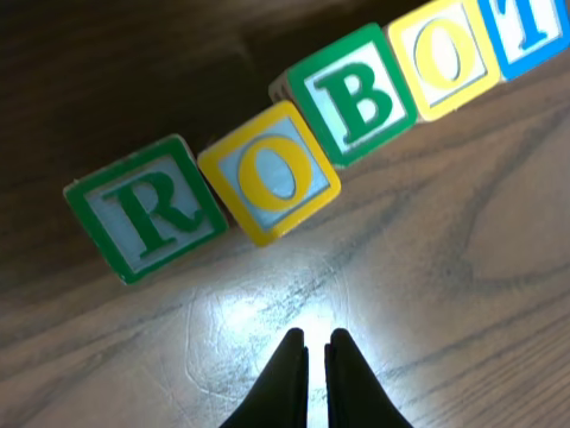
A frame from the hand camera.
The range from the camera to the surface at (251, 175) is 10.2 centimetres.
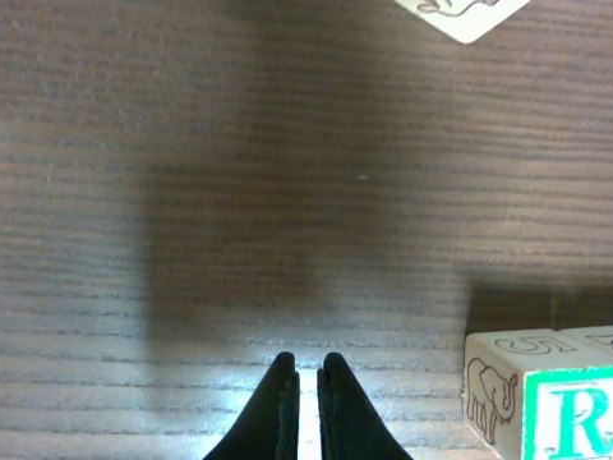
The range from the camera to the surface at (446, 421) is 13.1 centimetres.
